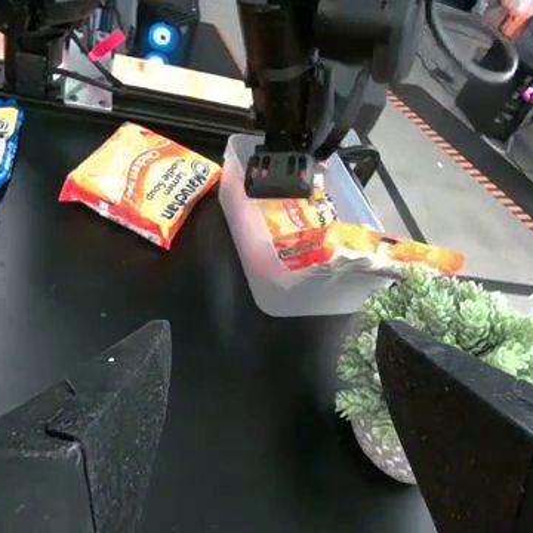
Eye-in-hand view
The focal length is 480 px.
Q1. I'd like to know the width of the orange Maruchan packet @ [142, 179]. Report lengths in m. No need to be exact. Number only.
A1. 0.11

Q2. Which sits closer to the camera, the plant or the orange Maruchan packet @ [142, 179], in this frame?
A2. plant

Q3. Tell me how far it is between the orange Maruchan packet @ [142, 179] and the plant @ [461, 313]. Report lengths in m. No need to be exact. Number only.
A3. 0.29

